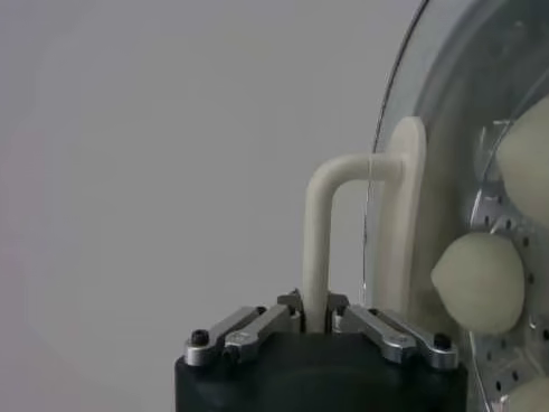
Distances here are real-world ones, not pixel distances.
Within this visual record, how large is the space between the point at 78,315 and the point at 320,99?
49.6cm

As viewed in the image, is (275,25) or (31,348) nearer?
(275,25)

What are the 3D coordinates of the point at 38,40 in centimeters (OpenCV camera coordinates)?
(-33.9, -23.7, 54.7)

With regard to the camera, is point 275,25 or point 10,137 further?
point 10,137

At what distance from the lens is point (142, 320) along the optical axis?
58.3cm

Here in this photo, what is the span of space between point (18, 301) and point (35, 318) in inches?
1.43

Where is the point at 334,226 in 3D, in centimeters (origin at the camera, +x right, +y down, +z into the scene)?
(9.0, 3.1, 54.3)

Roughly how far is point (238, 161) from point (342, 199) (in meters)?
0.16

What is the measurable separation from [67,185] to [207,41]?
0.973 ft

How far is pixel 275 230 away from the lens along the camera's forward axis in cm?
55.0

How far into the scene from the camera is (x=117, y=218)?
1.860 ft

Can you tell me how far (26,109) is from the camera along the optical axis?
1.834ft

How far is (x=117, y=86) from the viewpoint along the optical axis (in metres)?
0.55

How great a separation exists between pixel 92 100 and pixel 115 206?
158mm

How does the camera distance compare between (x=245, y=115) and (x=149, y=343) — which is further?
(x=149, y=343)

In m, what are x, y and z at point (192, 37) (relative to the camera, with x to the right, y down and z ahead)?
(-0.116, -0.239, 0.530)

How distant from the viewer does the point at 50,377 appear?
604mm

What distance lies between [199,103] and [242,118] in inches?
2.55

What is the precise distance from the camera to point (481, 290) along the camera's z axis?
0.26 metres

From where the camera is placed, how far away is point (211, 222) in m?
0.56

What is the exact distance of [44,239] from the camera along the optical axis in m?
0.58
